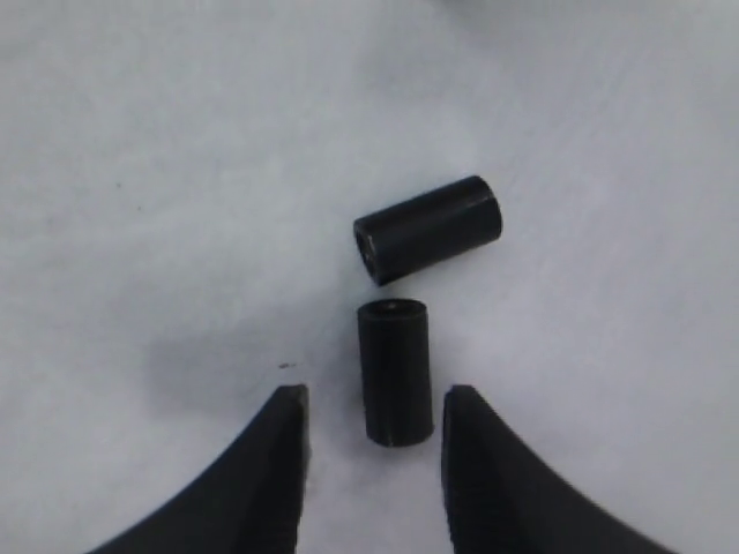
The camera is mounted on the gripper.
Estimate how far from the lens the surface at <371, 372> is. Roughly is fine. Reply in plain English.
Approximately 142 mm.
Could you check if the surface at <676, 132> is closer to the camera than 88 mm?
no
How much distance lies between the surface at <424, 330> and the surface at <240, 260>, point to point? Roughly is fine. Reply in plain English.
Around 50 mm.
Measure how far the surface at <371, 372> and the surface at <135, 96> are from each other. Roughly is fine. Reply in plain English.
Close to 86 mm.
Checking: how far is the surface at <135, 96> from my camera right now? Roughly is fine. Reply in plain English.
Estimated at 131 mm.
distance camera the surface at <424, 330>
Roughly is fine. Reply in plain English.
I'd estimate 142 mm.
Tell me if the surface at <552, 493> is nearer to the camera than 170 mm.
yes
